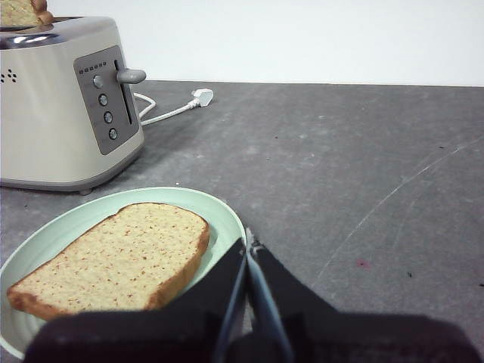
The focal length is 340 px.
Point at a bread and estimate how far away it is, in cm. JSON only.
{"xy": [133, 261], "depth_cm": 28.0}
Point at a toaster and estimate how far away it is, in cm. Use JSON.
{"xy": [72, 131], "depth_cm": 36.8}
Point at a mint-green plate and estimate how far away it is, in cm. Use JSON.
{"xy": [19, 327], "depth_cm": 24.3}
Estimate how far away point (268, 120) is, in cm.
58.4
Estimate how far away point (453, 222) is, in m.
0.33
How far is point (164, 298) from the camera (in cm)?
25.5
